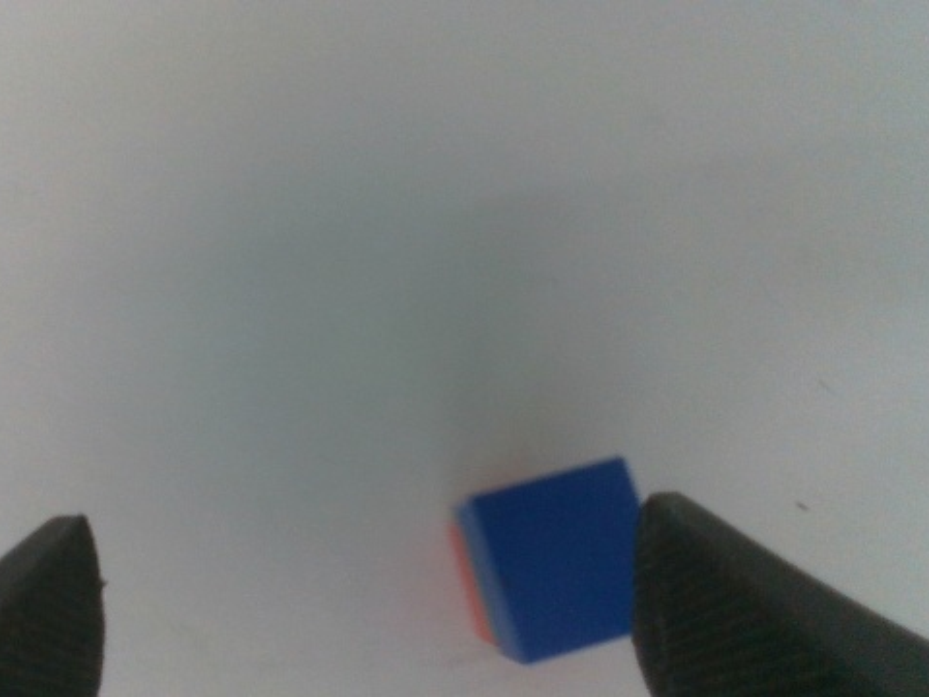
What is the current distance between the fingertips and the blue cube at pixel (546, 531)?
Close to 0.191 metres.
